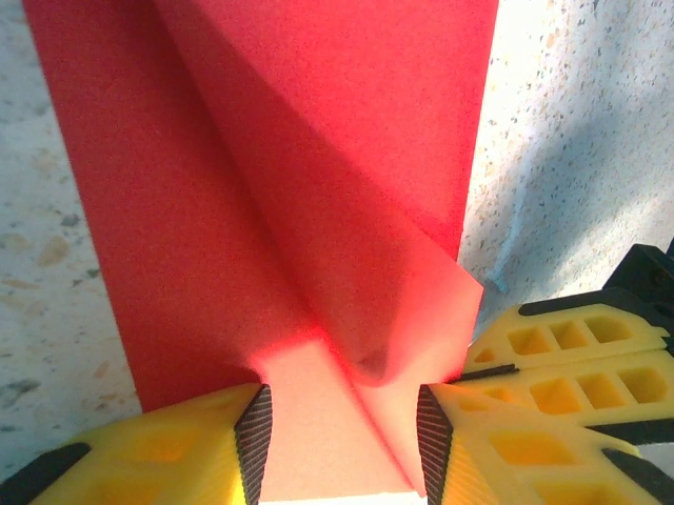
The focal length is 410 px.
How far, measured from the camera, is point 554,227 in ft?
0.592

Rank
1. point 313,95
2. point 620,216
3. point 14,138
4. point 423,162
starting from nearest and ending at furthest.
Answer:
1. point 14,138
2. point 313,95
3. point 423,162
4. point 620,216

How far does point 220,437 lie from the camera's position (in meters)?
0.065

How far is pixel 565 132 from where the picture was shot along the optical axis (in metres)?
0.150

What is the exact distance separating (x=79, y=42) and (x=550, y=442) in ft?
0.284

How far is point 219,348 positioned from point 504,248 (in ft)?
0.375

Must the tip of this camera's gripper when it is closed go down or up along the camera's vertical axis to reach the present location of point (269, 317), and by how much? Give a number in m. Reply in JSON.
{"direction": "up", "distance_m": 0.021}

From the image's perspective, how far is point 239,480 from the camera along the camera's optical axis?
7.0 cm

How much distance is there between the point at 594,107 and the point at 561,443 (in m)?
0.146

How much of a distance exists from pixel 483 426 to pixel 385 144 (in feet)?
0.192

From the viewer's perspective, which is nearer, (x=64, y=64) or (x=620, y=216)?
(x=64, y=64)

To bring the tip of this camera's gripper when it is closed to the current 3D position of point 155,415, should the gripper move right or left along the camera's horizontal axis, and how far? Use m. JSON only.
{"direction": "left", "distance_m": 0.034}

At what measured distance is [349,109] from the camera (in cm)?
7.9

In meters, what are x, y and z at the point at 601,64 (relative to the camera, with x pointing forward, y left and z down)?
(0.149, -0.098, -0.069)

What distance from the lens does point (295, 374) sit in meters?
0.097

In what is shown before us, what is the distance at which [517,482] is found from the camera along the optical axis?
55 mm

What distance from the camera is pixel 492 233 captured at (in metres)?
0.141

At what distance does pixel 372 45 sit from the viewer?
3.03 inches

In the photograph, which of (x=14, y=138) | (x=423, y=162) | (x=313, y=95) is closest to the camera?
(x=14, y=138)

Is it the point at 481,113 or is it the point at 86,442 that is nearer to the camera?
the point at 86,442

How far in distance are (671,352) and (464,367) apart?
0.057 meters

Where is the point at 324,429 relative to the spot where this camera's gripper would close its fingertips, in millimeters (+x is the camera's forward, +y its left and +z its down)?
(22, 5, 16)

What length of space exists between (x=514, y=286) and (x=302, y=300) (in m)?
0.119

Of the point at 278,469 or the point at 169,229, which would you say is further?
the point at 278,469

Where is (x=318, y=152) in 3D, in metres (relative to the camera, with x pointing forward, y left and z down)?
(0.077, 0.003, -0.019)

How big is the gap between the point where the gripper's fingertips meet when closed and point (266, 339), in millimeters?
23

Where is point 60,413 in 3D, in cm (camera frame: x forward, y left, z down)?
(6.3, 4.3, 2.5)
